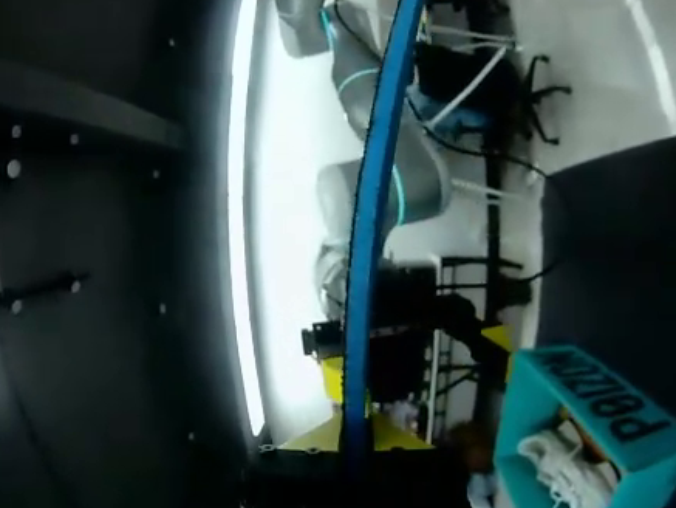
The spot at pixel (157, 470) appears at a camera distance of 2.26 m.
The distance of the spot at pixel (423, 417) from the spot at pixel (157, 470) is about 2.68 m.
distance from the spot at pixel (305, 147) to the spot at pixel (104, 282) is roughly 2.17 m
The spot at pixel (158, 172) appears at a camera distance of 2.79 m.
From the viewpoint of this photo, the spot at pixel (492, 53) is 2.30 m away.
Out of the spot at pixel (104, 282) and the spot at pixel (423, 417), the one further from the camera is the spot at pixel (423, 417).
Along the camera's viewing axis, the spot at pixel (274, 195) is 3.16 m out.
